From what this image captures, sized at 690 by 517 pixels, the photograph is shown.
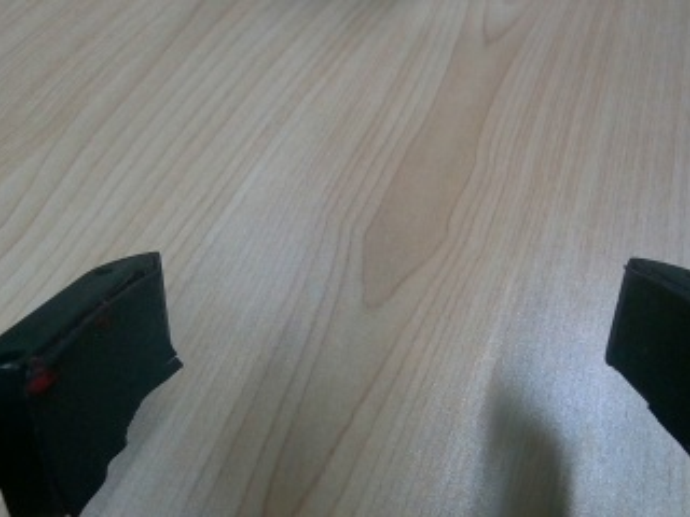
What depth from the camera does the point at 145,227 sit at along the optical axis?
14.5cm

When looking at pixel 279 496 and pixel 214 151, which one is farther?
pixel 214 151

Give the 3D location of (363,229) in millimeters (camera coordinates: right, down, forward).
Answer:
(5, -9, 142)

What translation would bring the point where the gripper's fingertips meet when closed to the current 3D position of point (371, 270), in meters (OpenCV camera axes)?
(-0.002, -0.004, 0.021)

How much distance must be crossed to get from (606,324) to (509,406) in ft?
0.119

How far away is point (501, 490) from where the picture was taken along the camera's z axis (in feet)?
0.339

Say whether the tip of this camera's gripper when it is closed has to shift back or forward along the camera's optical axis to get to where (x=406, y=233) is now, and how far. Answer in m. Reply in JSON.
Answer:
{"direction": "forward", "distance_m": 0.027}

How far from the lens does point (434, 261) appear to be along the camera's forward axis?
0.444 ft

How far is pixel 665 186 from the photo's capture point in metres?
0.147

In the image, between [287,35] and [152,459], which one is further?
[287,35]

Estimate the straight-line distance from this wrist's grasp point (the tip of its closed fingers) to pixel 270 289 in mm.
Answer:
36

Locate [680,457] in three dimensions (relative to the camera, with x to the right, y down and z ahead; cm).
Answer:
(7.6, 4.5, 10.6)

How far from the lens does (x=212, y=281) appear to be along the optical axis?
134 mm

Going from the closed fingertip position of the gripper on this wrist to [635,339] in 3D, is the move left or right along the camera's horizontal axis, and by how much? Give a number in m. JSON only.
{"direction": "right", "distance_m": 0.043}

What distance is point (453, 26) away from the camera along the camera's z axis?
196 mm

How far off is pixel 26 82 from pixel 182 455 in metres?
0.164

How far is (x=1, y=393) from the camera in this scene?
54 mm

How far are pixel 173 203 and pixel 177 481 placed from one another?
0.271 ft

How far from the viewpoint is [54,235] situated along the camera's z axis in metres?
0.144

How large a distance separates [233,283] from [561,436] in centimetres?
9.3

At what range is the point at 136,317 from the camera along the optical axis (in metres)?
0.074

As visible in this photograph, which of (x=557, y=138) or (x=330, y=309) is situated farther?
(x=557, y=138)

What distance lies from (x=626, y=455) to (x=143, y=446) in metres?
0.112

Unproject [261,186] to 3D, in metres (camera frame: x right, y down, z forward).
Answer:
(-0.027, -0.023, 0.152)

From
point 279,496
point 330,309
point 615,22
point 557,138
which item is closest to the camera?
point 279,496

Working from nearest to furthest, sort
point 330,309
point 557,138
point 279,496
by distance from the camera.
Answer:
1. point 279,496
2. point 330,309
3. point 557,138
